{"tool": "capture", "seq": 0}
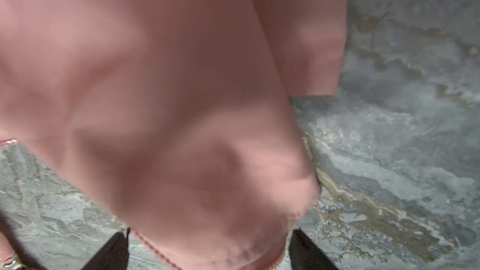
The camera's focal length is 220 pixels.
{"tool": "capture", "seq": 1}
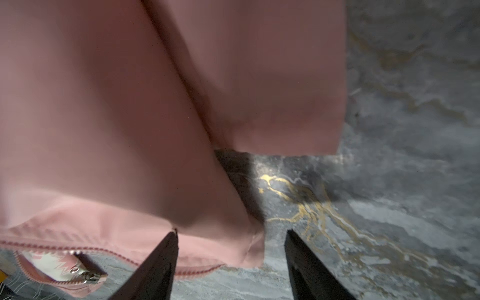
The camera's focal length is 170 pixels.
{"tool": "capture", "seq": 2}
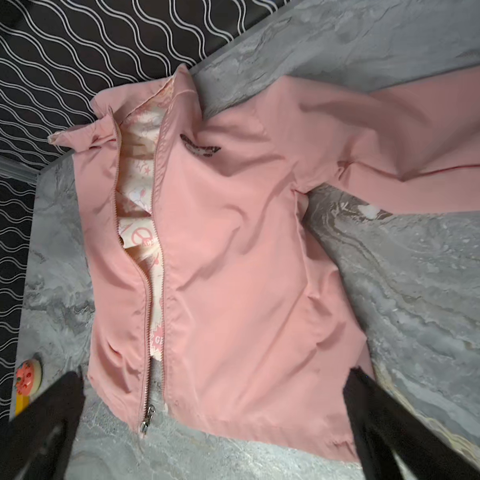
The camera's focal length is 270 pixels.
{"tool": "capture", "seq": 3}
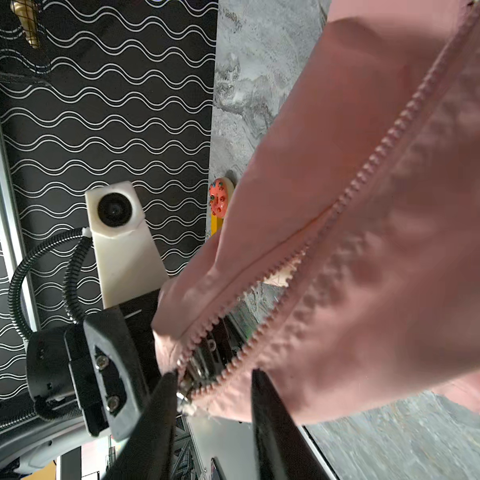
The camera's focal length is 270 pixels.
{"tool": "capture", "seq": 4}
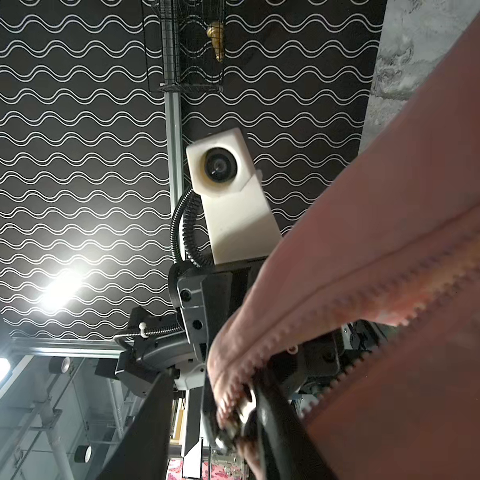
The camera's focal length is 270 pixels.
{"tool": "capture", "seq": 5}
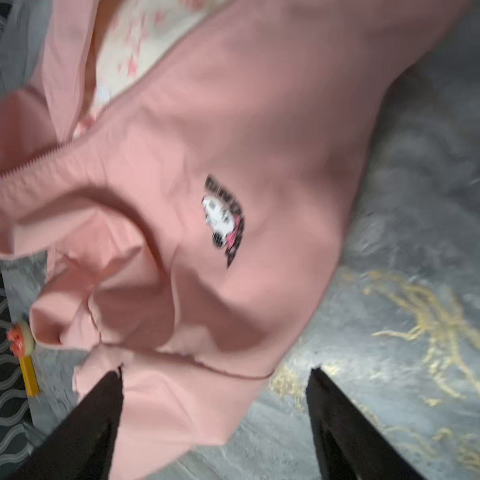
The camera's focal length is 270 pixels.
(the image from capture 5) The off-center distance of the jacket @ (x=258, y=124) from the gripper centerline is 0.03 meters right.
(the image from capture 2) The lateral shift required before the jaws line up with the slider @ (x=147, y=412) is 0.10 meters left.
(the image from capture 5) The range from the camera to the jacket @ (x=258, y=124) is 0.15 meters.
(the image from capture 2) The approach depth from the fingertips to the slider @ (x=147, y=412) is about 0.19 meters.
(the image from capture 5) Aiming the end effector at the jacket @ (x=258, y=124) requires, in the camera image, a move up.
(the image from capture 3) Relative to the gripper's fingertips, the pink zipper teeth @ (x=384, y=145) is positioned 0.06 meters right, 0.07 meters up and 0.03 meters forward.
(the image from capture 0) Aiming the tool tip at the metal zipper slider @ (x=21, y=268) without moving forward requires 0.21 meters left and 0.17 meters down.
